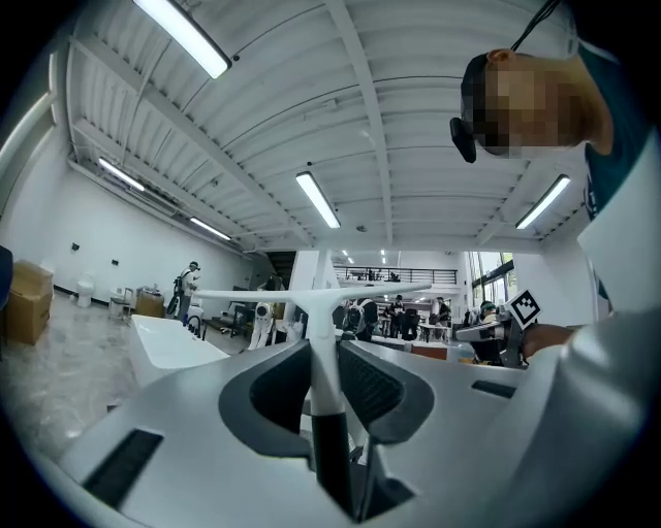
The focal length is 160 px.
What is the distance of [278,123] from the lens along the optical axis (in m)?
1.27

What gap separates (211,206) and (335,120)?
329.2 centimetres

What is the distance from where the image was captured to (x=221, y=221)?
3334 millimetres

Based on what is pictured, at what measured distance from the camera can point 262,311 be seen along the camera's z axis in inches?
111.33

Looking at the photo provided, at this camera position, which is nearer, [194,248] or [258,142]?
[258,142]

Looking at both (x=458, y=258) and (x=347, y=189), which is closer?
(x=347, y=189)

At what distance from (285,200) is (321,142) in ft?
4.50

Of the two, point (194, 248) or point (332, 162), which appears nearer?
point (332, 162)

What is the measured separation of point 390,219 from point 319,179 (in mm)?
1324

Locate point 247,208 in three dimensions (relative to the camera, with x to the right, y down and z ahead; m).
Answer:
(-1.742, -1.187, 3.008)

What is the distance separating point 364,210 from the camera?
2.65 metres

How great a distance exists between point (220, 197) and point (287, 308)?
307.4 centimetres

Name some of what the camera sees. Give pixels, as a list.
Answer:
- squeegee (322, 300)

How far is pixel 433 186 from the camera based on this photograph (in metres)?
1.79

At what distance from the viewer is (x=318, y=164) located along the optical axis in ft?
5.93

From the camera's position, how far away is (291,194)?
2.47 meters

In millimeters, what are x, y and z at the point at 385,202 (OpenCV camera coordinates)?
(817, -893, 2095)

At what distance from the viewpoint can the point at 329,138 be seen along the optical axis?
56.21 inches
